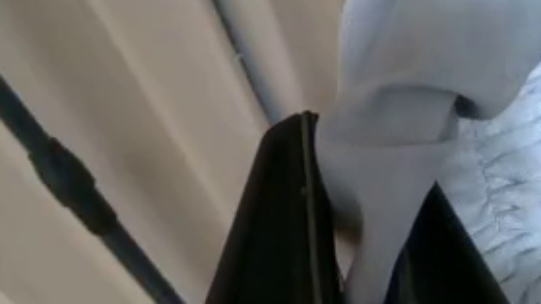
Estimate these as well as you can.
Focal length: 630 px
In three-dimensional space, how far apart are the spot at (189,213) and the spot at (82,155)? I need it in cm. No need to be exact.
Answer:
Roughly 21 cm.
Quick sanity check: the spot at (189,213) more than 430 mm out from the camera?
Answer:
Yes.
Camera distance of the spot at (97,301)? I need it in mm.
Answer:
Roughly 922 mm.
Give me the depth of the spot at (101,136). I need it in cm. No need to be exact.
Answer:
Roughly 73 cm.
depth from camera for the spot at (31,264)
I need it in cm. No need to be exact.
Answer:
Roughly 82 cm.
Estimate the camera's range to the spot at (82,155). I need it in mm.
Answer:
Roughly 708 mm.
